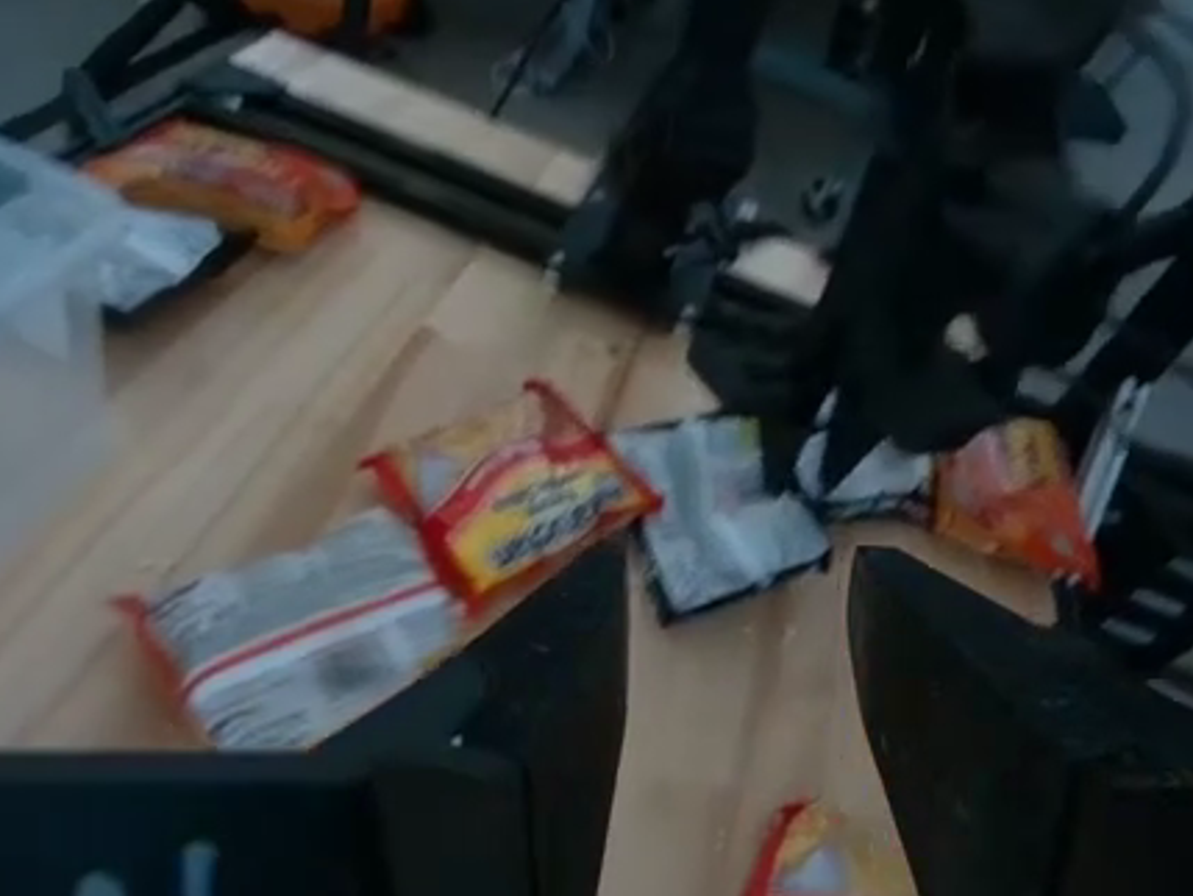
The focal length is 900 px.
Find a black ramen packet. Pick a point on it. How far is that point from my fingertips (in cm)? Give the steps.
Where the fingertips would meet: at (751, 589), depth: about 11.0 cm
Black ramen packet: at (732, 538), depth: about 53.4 cm
Forward = object depth - fingertip depth = 53.4 - 11.0 = 42.4 cm
Right of the fingertips: about 2.8 cm
Down from the fingertips: about 4.4 cm
Total distance = sqrt(forward^2 + right^2 + down^2) = sqrt(42.4^2 + 2.8^2 + 4.4^2) = 42.7 cm
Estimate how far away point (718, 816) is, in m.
0.44
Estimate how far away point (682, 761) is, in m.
0.46
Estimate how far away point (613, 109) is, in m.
2.81
